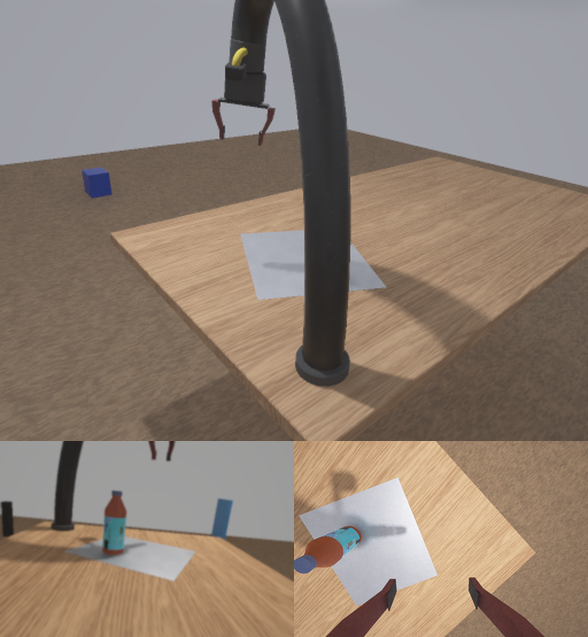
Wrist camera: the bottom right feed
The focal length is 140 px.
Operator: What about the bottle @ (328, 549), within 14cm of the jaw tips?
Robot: nope
